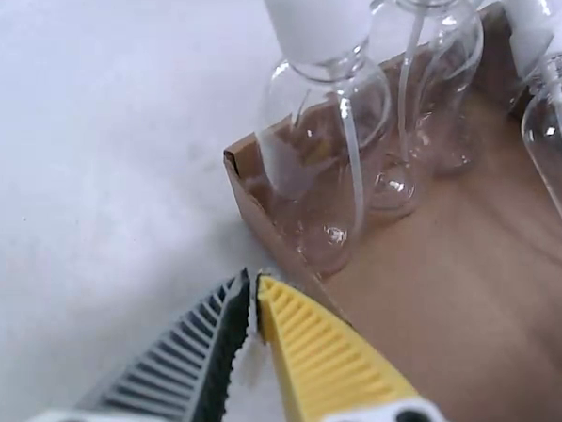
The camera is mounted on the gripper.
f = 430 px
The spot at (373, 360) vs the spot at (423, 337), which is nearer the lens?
spot at (373, 360)
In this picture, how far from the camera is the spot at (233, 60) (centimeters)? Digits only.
21.9
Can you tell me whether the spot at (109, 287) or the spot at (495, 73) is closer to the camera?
spot at (109, 287)
